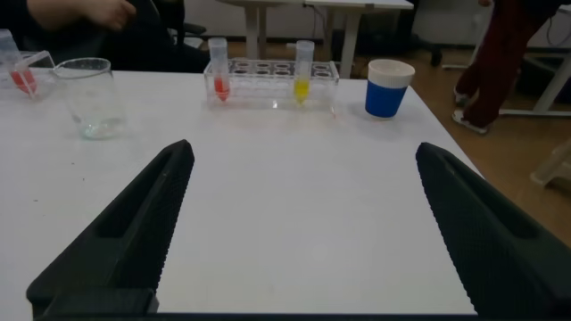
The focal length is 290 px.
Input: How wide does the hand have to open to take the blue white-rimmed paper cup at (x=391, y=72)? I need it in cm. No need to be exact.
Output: About 6 cm across.
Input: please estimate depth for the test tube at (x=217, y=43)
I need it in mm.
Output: About 489 mm.
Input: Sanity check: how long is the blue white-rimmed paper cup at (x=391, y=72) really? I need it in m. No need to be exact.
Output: It comes to about 0.10 m.
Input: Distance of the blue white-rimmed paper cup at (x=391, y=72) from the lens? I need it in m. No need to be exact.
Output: Its depth is about 0.53 m.
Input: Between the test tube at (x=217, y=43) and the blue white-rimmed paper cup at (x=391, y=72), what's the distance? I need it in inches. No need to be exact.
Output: It's about 12 in.
